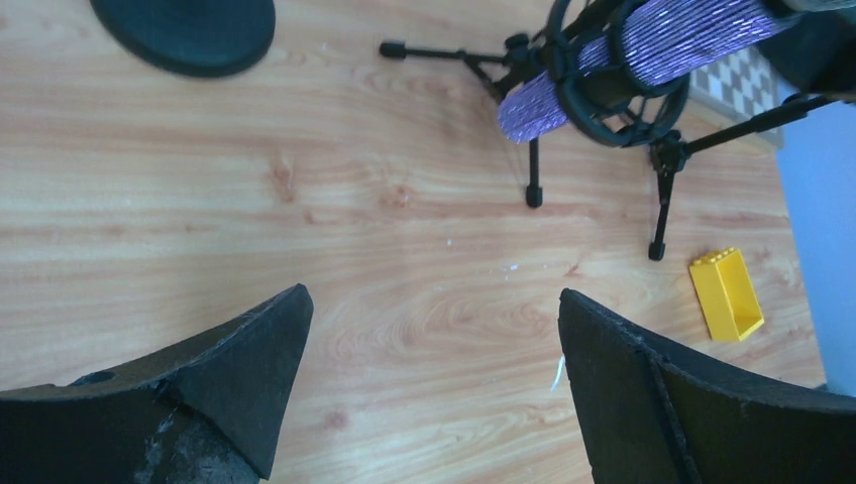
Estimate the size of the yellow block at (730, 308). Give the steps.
Physical span ≈ 10.8 cm
Edge pixels: (712, 252), (741, 340)
Span in the image = √((741 − 712)² + (340 − 252)²) = 93 px
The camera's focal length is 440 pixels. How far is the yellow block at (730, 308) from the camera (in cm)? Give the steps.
Depth = focal length × physical span ÷ span in the image = 440 × 10.8 ÷ 93 = 51.1 cm
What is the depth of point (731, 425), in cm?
6.4
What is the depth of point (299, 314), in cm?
14.0
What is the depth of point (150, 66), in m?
0.28
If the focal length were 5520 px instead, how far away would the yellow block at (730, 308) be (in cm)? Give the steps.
Depth = focal length × physical span ÷ span in the image = 5520 × 10.8 ÷ 93 = 641.0 cm
